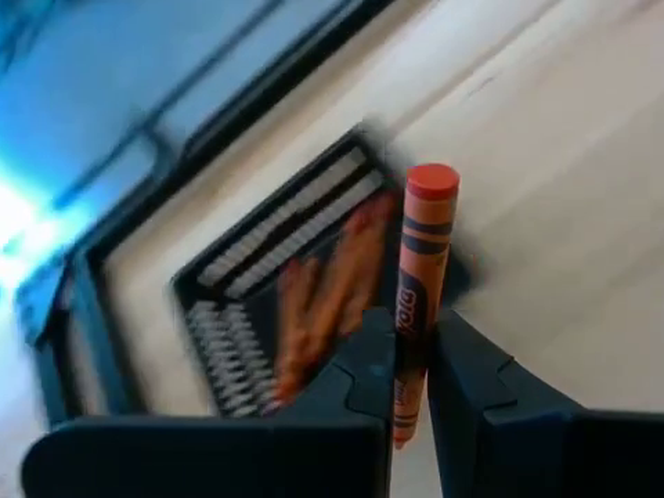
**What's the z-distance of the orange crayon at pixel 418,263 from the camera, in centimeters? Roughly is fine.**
8 cm

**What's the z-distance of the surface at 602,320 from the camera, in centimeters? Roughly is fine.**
22 cm

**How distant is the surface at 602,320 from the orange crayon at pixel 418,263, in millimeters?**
184 mm

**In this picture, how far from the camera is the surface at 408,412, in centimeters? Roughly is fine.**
10 cm

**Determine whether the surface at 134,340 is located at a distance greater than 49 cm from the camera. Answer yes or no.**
no

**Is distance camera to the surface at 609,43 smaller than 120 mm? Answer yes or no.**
no

